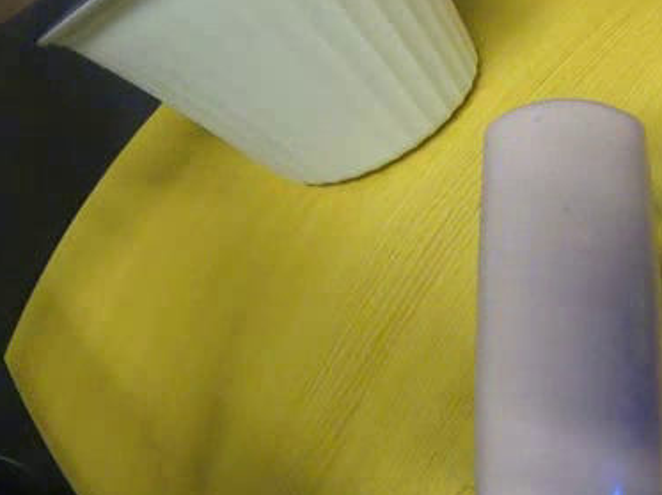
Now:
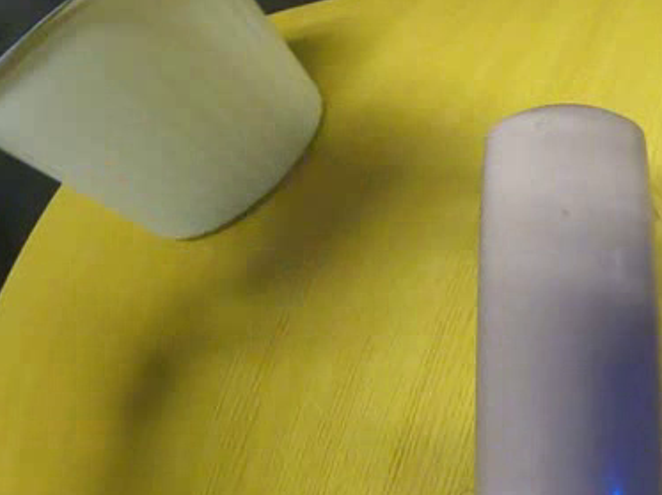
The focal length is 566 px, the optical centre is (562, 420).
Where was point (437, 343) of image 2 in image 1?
hidden
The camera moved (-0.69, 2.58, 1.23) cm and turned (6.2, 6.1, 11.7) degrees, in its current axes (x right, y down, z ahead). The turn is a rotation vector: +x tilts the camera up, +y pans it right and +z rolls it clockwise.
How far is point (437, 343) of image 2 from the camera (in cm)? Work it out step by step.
Match in image 1: hidden, so can't triangulate
Depth by eye ≈ 18.0 cm
